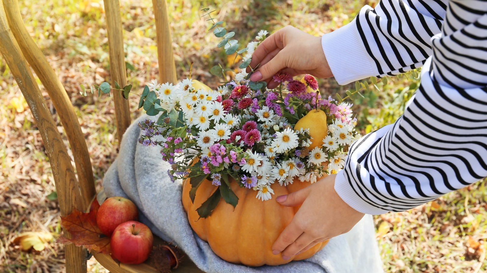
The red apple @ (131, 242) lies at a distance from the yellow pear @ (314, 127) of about 0.354 meters.
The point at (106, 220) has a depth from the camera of 0.877 meters.
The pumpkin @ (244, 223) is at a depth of 0.791 meters.
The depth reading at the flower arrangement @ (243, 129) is 0.761 meters.
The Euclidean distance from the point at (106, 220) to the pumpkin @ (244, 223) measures 0.257 meters.
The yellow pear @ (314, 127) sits 0.771 meters from the camera.
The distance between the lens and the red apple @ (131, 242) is 0.826 meters.
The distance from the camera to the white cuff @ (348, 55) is 0.831 meters.
